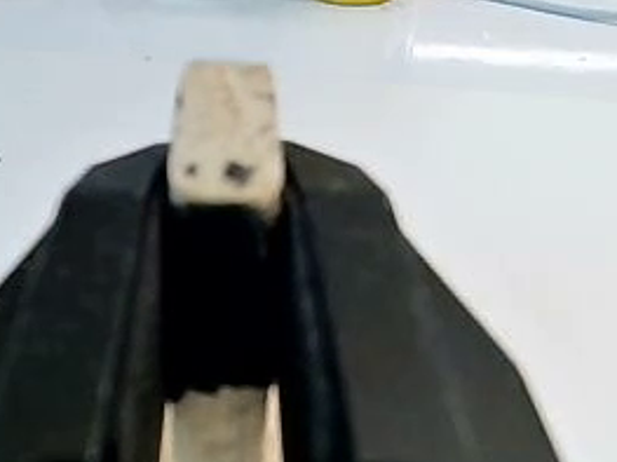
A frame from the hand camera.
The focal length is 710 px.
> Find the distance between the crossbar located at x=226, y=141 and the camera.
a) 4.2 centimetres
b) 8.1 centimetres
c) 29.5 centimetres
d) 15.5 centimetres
b)
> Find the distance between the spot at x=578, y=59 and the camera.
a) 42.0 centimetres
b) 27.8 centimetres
a)
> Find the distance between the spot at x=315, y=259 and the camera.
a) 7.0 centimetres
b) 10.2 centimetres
a)
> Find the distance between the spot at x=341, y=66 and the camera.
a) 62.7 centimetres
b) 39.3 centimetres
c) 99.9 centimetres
b)
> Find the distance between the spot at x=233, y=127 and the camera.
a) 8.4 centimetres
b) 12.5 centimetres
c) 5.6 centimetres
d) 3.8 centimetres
a)
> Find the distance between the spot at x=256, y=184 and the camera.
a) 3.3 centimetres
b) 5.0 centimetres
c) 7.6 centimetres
c)
